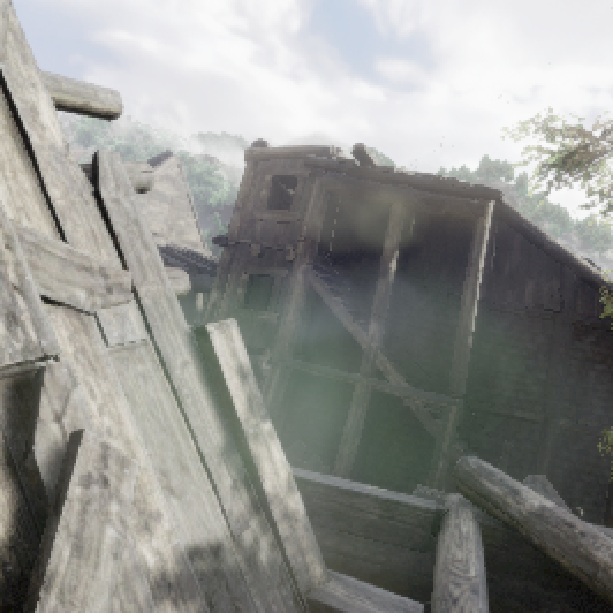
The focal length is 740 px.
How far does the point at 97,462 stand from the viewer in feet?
11.6

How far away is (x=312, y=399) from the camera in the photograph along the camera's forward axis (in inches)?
855

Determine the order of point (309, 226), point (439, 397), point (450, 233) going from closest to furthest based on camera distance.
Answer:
point (439, 397)
point (309, 226)
point (450, 233)

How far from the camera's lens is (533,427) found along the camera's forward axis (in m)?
20.2

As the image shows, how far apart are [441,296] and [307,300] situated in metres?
3.90

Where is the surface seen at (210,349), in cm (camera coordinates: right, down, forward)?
(-60, 26, 483)

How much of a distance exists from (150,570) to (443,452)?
1555 centimetres

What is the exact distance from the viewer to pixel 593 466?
64.8ft

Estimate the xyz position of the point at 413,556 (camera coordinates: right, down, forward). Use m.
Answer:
(1.04, 2.34, 7.10)

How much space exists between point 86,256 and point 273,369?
1563cm

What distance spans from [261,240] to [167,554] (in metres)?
16.8

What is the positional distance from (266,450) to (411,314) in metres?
16.7

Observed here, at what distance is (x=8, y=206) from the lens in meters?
3.98

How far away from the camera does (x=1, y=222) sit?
3753 mm

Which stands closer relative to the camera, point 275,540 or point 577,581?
point 275,540

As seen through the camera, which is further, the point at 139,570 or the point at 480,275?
the point at 480,275

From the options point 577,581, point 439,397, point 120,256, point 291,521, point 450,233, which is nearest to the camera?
point 120,256

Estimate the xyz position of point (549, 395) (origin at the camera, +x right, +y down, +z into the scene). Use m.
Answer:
(6.75, 2.40, 20.09)

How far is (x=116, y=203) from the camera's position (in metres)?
4.71

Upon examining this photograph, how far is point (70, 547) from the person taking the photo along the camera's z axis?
326cm

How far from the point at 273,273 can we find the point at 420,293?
441 cm

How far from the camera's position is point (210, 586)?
412 centimetres
